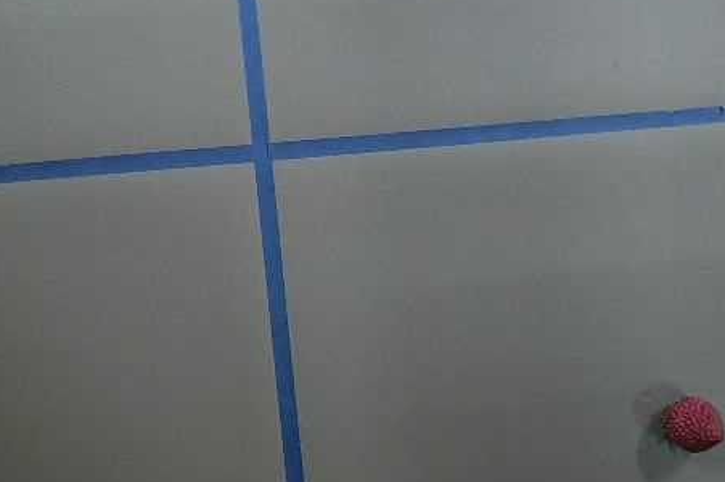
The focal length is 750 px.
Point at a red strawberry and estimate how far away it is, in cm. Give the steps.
Location: (695, 429)
Edges: (694, 397), (694, 452)
Size in pixels = 452 - 397 = 55 px
True size ≈ 3.0 cm
Distance from the camera = focal length · true size / size in pixels = 750 · 3.0 / 55 = 40.9 cm
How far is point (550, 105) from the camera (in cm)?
42.7
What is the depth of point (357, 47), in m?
0.42
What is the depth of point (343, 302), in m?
0.42
